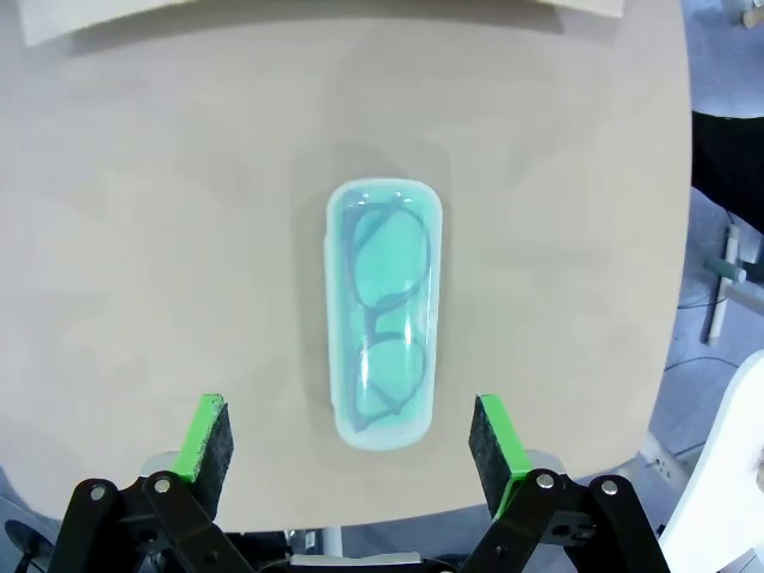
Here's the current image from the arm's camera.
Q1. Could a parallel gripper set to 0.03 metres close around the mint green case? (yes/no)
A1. No.

